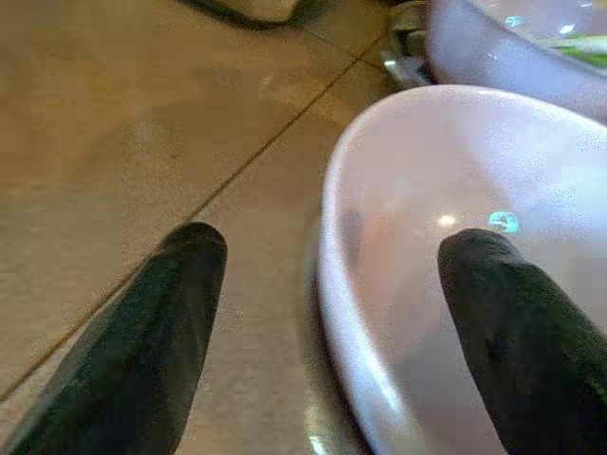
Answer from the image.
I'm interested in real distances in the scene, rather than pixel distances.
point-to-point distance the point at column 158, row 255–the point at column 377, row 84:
202 mm.
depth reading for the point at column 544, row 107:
141 mm.
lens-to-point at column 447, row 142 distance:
138 mm.
